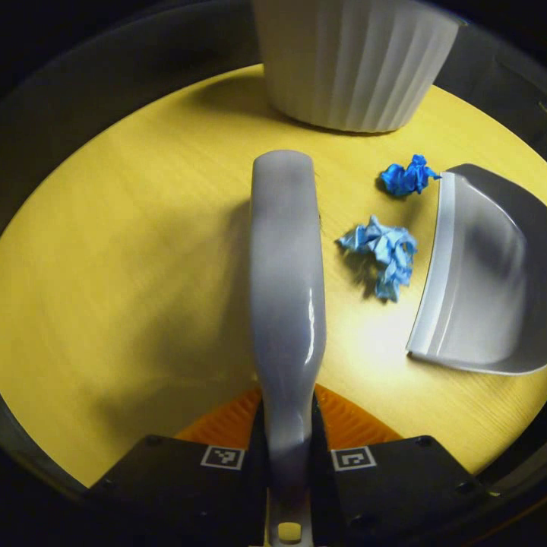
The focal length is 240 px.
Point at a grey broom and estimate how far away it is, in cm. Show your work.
Pixel: (286, 303)
Opposite edges: (253, 350), (324, 347)
Size in the image = sqrt((324 - 253)**2 + (350 - 347)**2) = 71 px
Real size ~ 3.3 cm
Depth = focal length * real size / size in the image = 240 * 3.3 / 71 = 11.2 cm
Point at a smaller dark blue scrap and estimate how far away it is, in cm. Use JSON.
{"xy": [408, 176], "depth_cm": 17.3}
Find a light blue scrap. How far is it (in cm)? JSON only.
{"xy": [383, 254], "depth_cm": 15.8}
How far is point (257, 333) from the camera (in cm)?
10.7
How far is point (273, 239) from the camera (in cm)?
11.6
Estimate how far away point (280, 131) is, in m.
0.224
